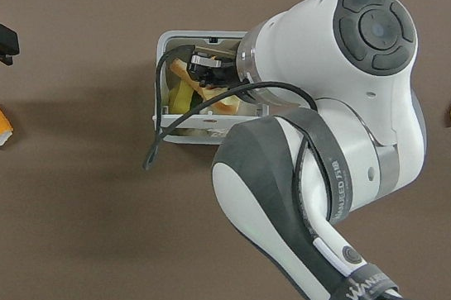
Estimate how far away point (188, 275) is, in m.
0.847
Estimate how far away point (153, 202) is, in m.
0.857
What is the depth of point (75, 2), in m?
0.896
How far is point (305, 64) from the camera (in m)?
0.451
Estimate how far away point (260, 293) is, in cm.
84.4
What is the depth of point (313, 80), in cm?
45.6
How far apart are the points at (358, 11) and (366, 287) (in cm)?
19.3
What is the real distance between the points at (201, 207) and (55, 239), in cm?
22.4
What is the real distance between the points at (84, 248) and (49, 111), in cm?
21.6
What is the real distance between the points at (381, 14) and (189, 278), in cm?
56.6
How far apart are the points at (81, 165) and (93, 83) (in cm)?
12.7
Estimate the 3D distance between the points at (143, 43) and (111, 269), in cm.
34.6
